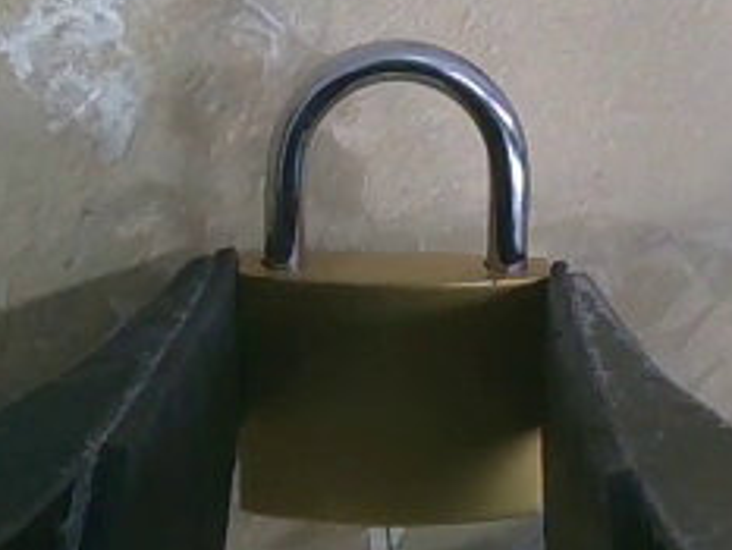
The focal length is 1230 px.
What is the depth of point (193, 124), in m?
0.149
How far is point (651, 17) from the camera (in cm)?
21.3
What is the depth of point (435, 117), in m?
0.178
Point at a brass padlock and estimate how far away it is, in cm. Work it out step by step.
Position in the image: (391, 366)
Edges: (392, 45), (392, 523)
Span in pixels = 523 - 45 = 478 px
Real span: about 5.5 cm
Distance = focal length * real span / span in pixels = 1230 * 5.5 / 478 = 14.2 cm
